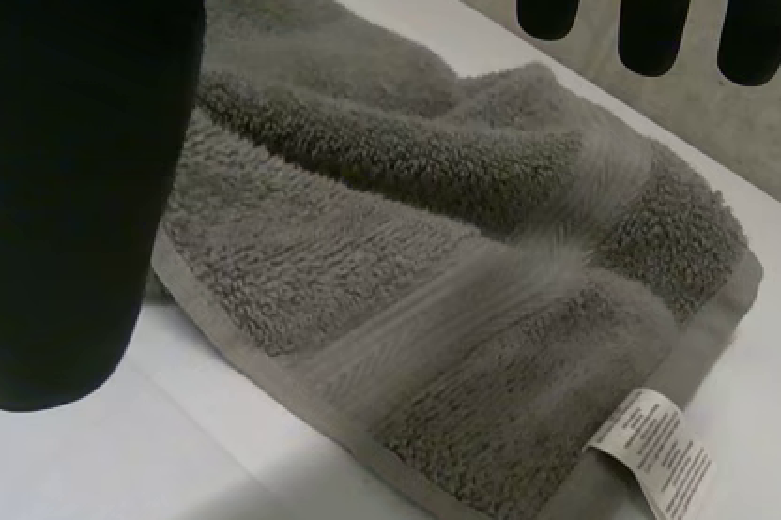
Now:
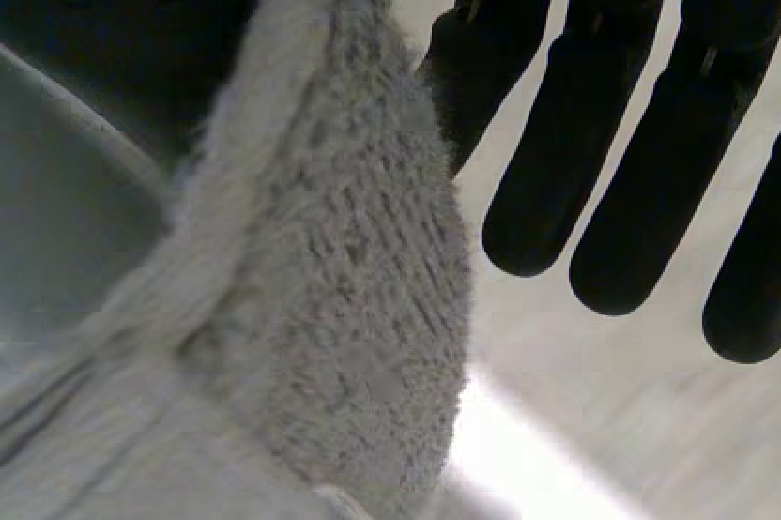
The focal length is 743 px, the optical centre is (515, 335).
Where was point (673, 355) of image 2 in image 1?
out of view
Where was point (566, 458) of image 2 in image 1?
out of view
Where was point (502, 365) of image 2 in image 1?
out of view
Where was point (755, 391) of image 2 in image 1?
out of view
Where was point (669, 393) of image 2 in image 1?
out of view
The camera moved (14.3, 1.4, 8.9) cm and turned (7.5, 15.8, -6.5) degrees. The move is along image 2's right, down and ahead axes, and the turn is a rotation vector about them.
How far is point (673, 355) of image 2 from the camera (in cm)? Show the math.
Match in image 1: out of view, so can't triangulate
Depth ≈ 52.3 cm
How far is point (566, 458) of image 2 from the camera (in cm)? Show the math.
Match in image 1: out of view, so can't triangulate
Depth ≈ 54.1 cm
